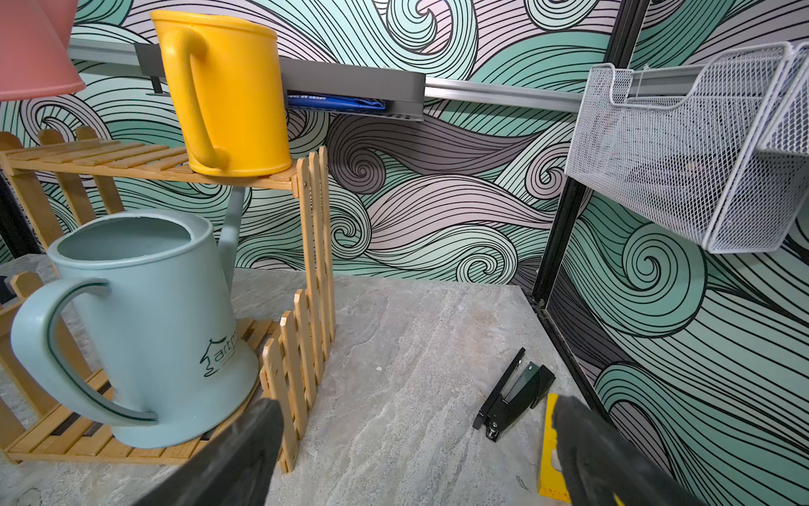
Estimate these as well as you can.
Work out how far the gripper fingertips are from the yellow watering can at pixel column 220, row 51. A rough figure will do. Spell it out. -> two hundred eighty-seven millimetres
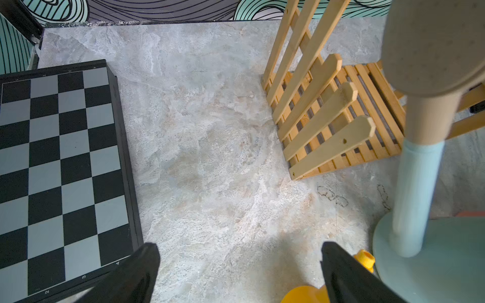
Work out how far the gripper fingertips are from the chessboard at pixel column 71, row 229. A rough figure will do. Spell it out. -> two hundred thirty-six millimetres
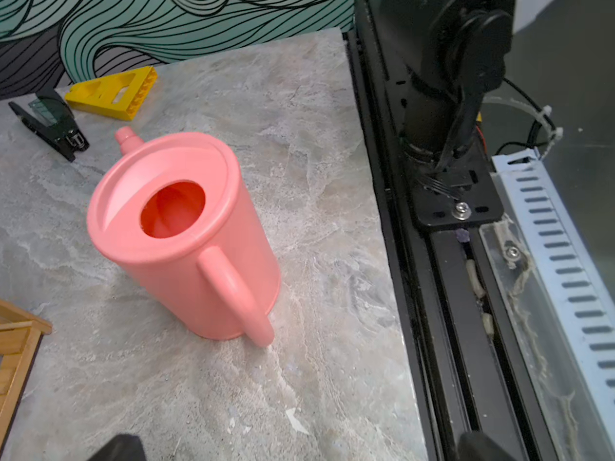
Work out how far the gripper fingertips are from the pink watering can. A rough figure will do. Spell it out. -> one hundred fifty-seven millimetres
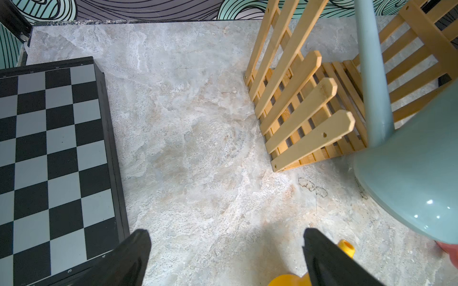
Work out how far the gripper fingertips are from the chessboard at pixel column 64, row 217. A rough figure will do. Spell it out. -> two hundred thirty-one millimetres
